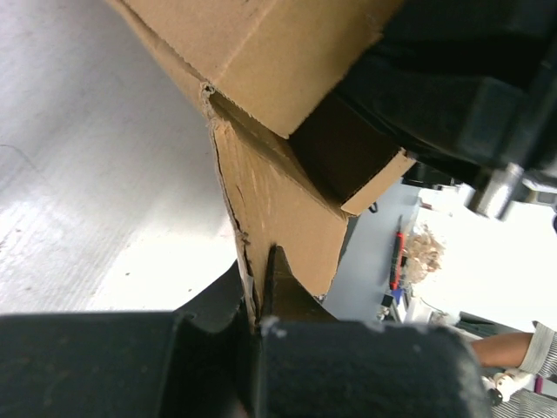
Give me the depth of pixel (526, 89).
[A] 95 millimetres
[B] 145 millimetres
A
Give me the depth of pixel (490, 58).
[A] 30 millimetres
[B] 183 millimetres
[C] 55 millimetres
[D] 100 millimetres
D
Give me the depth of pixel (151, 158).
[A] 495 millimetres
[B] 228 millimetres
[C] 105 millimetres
B
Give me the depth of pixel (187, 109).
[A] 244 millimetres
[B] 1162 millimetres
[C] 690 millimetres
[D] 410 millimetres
A
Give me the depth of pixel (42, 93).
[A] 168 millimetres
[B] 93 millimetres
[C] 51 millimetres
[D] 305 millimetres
A
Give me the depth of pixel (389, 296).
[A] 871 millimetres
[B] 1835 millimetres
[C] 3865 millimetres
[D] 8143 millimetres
A
